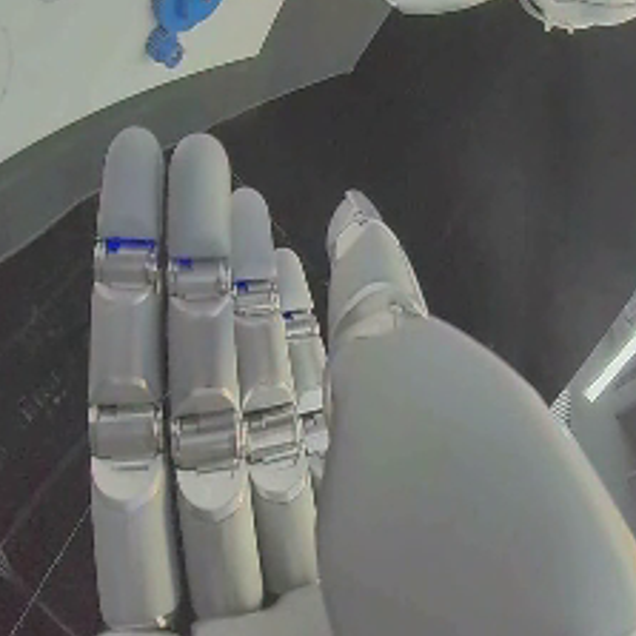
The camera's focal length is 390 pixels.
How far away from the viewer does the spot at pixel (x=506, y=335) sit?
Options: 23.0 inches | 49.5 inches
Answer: 49.5 inches
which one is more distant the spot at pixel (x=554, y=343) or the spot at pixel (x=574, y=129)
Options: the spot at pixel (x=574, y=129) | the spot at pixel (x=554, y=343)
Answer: the spot at pixel (x=554, y=343)
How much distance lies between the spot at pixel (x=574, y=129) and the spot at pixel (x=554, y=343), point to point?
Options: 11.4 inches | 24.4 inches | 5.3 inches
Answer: 24.4 inches
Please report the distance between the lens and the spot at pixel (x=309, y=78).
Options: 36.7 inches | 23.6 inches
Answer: 23.6 inches
